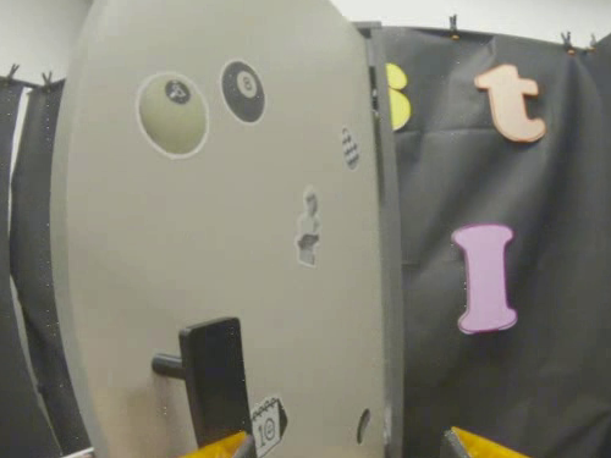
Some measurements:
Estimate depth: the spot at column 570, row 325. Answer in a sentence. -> The depth is 86.5 centimetres.
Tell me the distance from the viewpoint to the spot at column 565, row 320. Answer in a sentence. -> The camera is 87.2 centimetres from the spot at column 565, row 320.
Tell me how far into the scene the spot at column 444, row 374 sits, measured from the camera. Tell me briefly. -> About 94.5 centimetres from the camera.
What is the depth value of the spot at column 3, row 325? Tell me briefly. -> About 89.0 centimetres.
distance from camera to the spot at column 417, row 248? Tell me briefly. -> 99.9 centimetres from the camera.
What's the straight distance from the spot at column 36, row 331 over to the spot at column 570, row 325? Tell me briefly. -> Just about 156.9 centimetres.
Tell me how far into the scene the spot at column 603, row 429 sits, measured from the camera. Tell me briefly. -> Roughly 77.2 centimetres from the viewpoint.
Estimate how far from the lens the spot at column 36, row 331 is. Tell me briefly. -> Looks like 96.5 centimetres.
